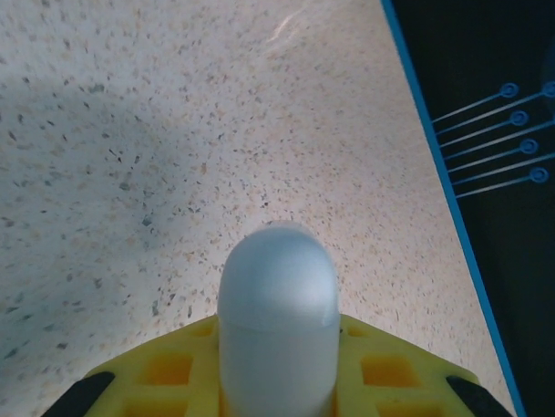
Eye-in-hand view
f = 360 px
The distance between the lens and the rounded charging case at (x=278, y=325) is 2.2 inches.
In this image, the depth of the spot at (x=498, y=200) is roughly 18.0 inches.
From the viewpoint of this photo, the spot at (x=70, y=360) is 4.7 inches away.
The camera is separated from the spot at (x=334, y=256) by 9.5 inches.
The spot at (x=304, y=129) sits 10.0 inches from the camera.
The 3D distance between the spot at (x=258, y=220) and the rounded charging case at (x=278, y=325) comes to 5.7 inches.
